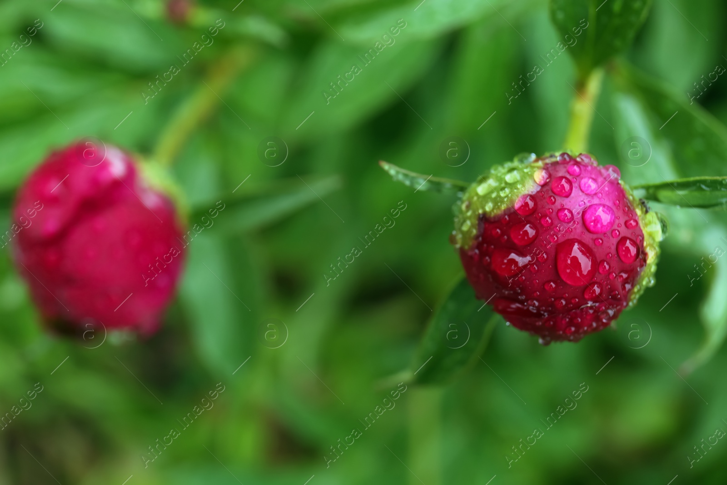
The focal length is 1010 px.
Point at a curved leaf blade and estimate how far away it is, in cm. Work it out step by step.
Location: (454, 337)
Endpoints: (423, 383), (478, 299)
Size in the image = √((478 - 423)² + (383 - 299)²) = 100 px
Physical size ≈ 1.5 cm
Depth = focal length · physical size / size in the image = 1010 · 1.5 / 100 = 15.2 cm
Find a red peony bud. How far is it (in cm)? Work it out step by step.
Location: (97, 241)
Endpoints: (53, 153), (143, 334)
Size in the image = √((143 - 53)² + (334 - 153)²) = 202 px
Physical size ≈ 3.7 cm
Depth = focal length · physical size / size in the image = 1010 · 3.7 / 202 = 18.5 cm
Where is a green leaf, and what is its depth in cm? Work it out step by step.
Location: (267, 203)
Endpoints: (191, 222), (340, 183)
Size in the image = √((340 - 191)² + (222 - 183)²) = 154 px
Physical size ≈ 3.1 cm
Depth = focal length · physical size / size in the image = 1010 · 3.1 / 154 = 20.3 cm
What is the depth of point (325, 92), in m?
0.25
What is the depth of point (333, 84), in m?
0.25
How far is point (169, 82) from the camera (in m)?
0.26
